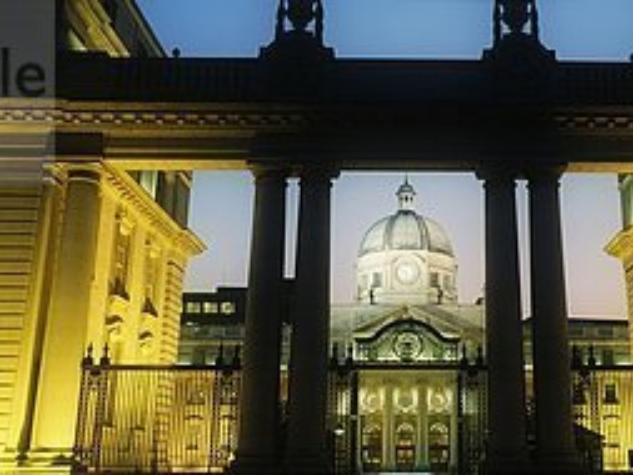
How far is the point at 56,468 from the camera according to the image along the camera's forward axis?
21842mm

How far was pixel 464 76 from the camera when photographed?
2480cm

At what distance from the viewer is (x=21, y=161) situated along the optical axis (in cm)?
2415

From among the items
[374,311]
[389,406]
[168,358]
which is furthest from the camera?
[374,311]

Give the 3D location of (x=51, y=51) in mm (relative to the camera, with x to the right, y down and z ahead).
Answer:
(-6998, -4977, 25377)

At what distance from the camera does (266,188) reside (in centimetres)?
2391

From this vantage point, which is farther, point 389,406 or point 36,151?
point 389,406

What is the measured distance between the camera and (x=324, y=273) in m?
23.5

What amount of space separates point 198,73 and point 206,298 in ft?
185

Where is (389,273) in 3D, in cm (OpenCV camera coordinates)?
(639, 317, 7938)

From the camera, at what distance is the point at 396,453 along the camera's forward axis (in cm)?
5049

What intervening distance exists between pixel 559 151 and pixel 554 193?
3.67ft

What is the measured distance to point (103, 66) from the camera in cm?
2511

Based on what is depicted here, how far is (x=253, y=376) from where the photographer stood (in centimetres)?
2267

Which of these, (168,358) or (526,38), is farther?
(168,358)

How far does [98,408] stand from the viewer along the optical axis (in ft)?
76.6

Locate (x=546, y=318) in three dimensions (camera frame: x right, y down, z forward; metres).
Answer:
(5.82, 2.06, 22.55)

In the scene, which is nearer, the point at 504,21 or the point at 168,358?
the point at 504,21

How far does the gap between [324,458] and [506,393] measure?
4.67 meters

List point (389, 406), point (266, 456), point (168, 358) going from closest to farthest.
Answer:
point (266, 456), point (168, 358), point (389, 406)

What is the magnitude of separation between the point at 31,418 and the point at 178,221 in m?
13.7

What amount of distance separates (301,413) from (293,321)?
239 cm

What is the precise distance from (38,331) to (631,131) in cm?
1588
